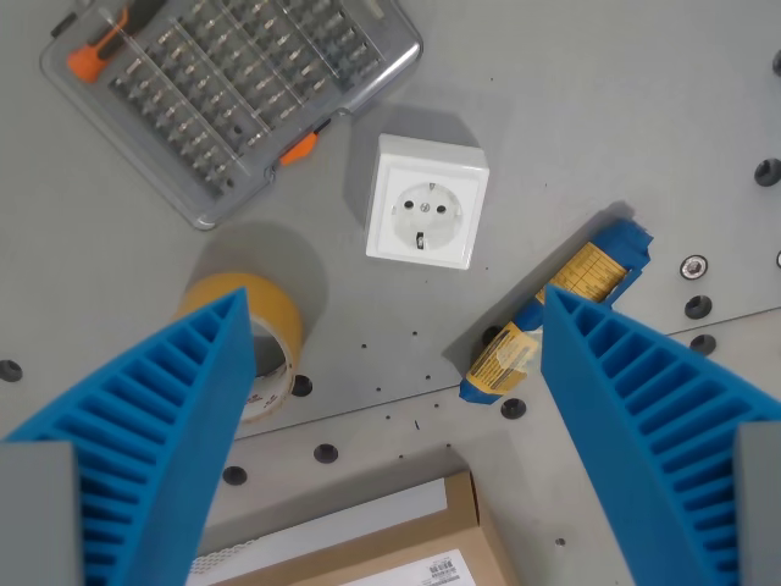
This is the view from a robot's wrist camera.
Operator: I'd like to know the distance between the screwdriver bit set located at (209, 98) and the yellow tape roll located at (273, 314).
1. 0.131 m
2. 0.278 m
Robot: 1
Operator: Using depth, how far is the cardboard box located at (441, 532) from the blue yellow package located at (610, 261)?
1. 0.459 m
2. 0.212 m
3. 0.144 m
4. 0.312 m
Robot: 2
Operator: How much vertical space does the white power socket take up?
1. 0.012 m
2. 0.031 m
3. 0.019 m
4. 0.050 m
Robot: 4
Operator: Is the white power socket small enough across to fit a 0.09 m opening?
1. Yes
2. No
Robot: 1
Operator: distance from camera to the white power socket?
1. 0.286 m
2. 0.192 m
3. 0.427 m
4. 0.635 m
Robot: 3
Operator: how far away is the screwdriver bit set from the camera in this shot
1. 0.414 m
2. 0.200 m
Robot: 1
